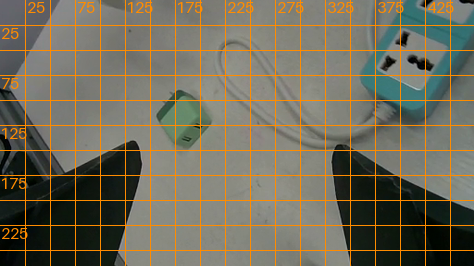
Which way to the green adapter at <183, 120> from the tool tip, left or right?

left

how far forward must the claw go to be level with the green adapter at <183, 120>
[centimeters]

13.8 centimeters

